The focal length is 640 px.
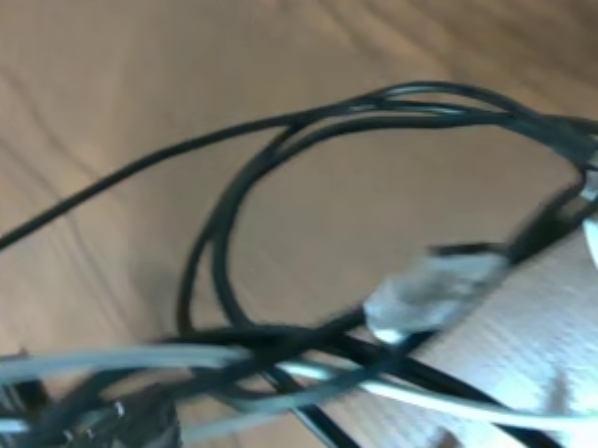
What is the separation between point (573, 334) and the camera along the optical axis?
25.3cm

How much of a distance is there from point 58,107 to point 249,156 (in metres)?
0.275

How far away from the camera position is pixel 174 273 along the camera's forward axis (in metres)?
0.458

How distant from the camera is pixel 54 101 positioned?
1.994ft

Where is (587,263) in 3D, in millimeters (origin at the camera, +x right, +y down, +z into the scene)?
(118, 16, 250)

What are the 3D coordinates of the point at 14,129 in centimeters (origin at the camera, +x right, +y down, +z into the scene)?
(-27.9, -9.5, 66.9)

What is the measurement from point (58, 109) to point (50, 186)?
0.070 meters

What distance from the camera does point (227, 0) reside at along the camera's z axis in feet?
1.414

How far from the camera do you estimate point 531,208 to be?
0.880 feet

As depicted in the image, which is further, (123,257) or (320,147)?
(123,257)

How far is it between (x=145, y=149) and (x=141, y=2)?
11.7cm

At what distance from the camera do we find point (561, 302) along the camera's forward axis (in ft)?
0.843

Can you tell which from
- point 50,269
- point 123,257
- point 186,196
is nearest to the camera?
point 186,196

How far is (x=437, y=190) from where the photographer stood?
30.4cm

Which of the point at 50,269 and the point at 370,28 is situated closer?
the point at 370,28

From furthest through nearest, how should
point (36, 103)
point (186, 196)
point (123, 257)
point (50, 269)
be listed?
1. point (36, 103)
2. point (50, 269)
3. point (123, 257)
4. point (186, 196)

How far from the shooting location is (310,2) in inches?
14.69

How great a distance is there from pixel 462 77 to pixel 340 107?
0.258ft

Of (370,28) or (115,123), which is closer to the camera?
(370,28)

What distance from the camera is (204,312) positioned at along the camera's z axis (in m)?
0.431

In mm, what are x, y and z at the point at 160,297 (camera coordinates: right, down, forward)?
(-96, 51, 468)

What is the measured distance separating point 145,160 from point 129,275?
0.285ft

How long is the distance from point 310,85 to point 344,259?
0.103m
